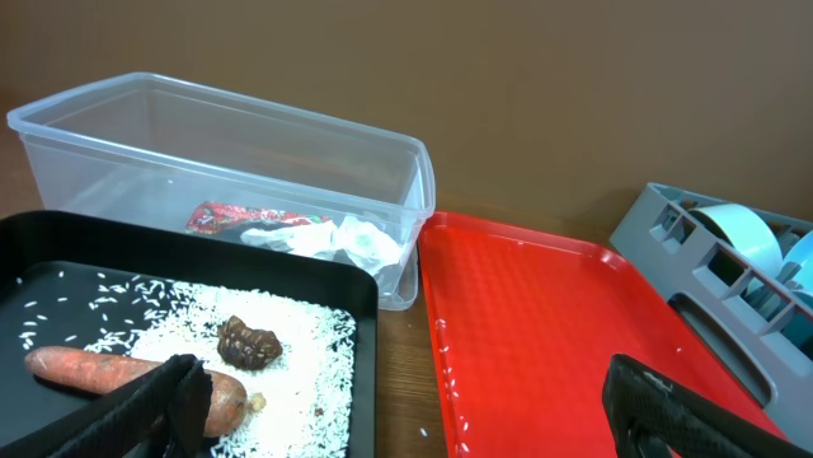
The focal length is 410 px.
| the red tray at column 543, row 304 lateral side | right |
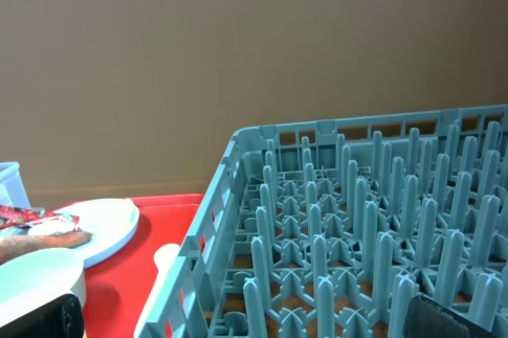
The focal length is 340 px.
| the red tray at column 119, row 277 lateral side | left |
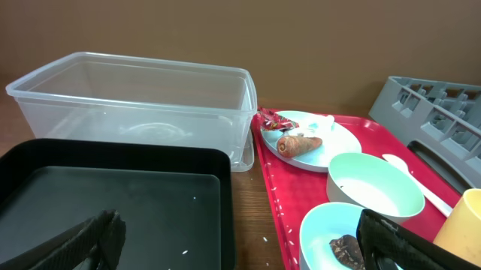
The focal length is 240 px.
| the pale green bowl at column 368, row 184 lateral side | right |
